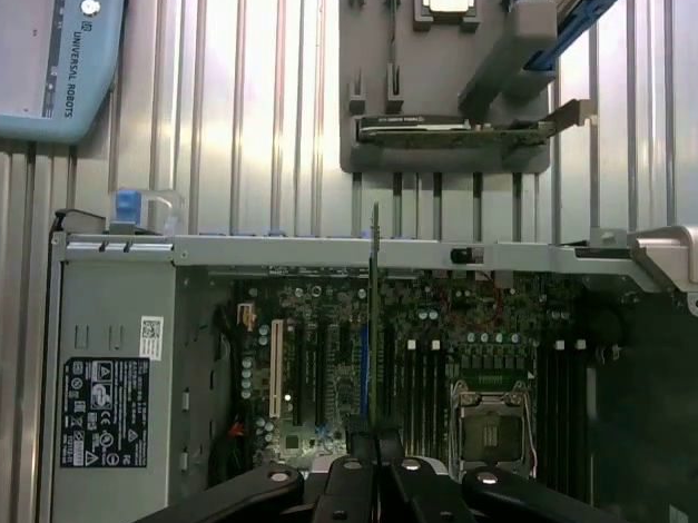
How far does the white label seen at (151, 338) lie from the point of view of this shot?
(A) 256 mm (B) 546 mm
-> A
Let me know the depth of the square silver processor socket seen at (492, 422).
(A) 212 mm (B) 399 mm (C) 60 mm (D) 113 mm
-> B
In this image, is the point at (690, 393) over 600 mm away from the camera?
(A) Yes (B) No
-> B
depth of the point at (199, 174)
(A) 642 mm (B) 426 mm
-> B
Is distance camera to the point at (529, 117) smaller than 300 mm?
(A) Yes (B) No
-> B
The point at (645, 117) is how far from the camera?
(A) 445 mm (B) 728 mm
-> A
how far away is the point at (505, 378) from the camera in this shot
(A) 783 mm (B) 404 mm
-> B
